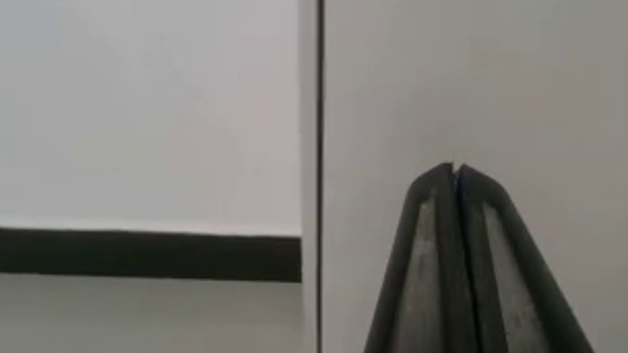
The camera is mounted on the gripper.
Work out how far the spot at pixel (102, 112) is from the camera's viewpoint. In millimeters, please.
699 mm
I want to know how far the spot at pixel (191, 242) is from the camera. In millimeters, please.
784 mm
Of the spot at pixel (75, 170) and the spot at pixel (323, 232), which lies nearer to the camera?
the spot at pixel (323, 232)
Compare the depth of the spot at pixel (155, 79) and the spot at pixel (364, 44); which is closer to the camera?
the spot at pixel (364, 44)
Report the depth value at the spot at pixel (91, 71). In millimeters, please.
673 mm
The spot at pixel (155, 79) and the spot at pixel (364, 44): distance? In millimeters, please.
388 mm
